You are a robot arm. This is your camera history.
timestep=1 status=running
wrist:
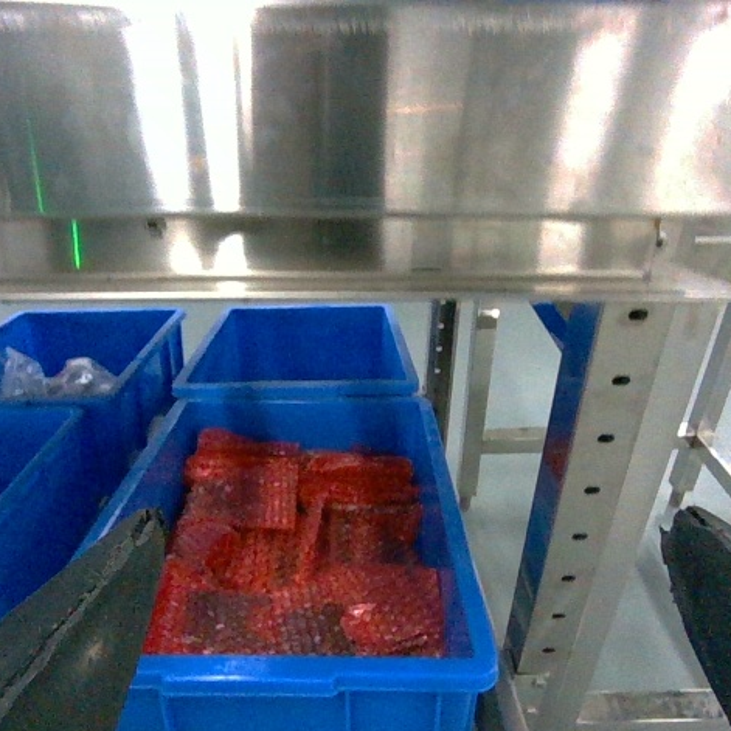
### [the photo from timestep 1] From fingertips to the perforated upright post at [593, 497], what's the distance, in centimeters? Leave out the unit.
41.9

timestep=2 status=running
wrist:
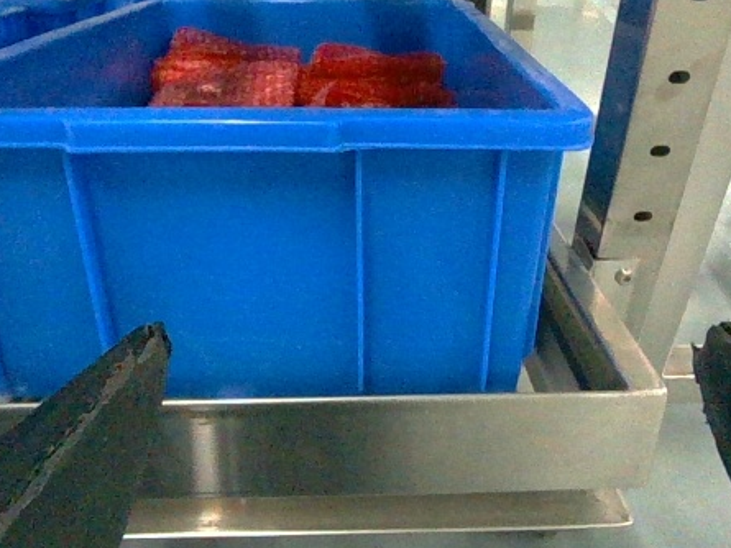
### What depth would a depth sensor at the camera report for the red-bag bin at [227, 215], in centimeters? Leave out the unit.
31.1

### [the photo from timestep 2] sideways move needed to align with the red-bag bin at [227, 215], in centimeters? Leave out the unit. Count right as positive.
-7.9

